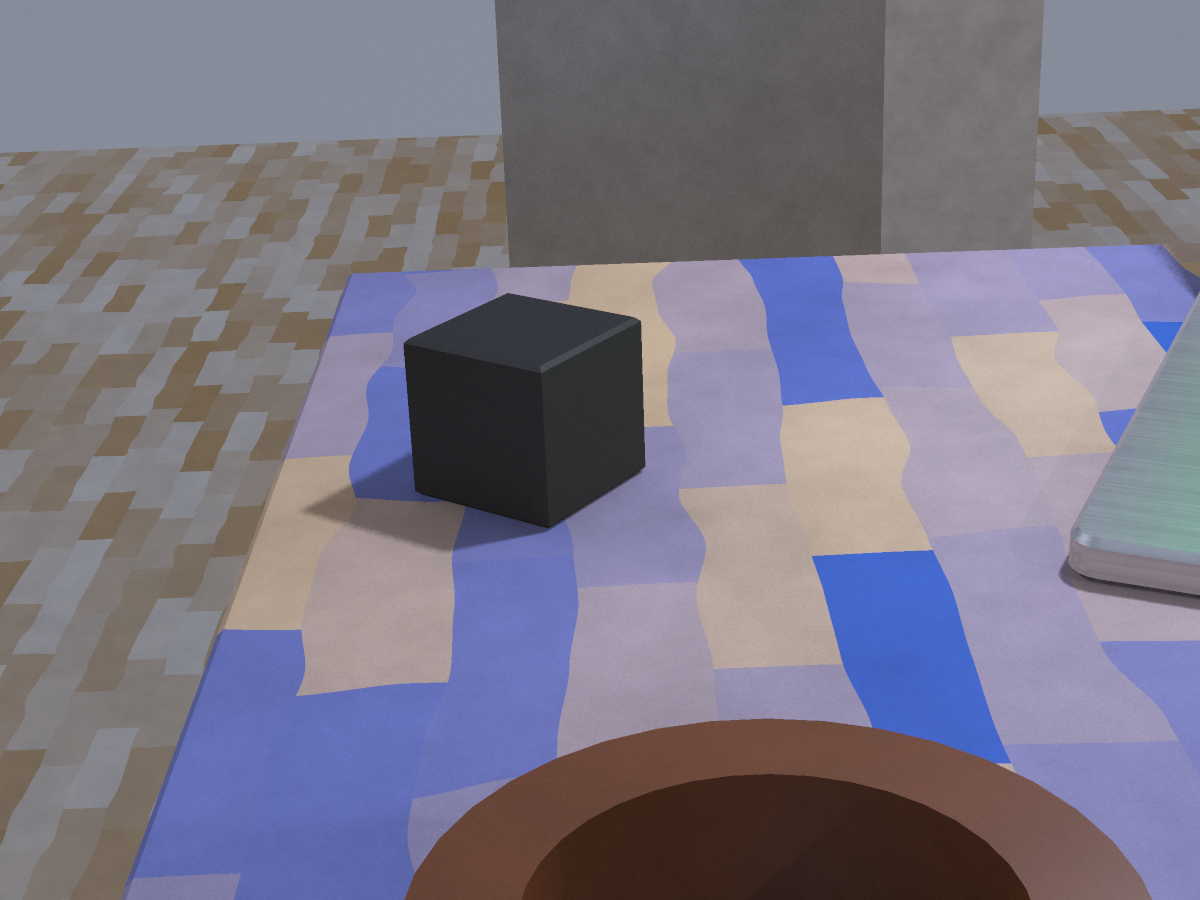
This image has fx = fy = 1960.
Depth-wise, pixel x=416, y=320 or the block at pixel x=526, y=407: which comes first? -> The block at pixel x=526, y=407
depth from camera for pixel x=592, y=471
Roughly is fine. Don't use digits. -> Five hundred thirty-six millimetres
camera-to-pixel x=544, y=475 minus camera-to-pixel x=693, y=882? Roughly is fine. Don't use digits. -> One hundred eighty-nine millimetres
between pixel x=77, y=747 and pixel x=398, y=427 which is further from camera -> Pixel x=77, y=747
Given 700 millimetres, is pixel x=886, y=702 nearer the camera than that? -> Yep
Between the block at pixel x=526, y=407 and pixel x=592, y=471, what's the distance? Roughly is fine. Don't use digits. -> Thirty-three millimetres
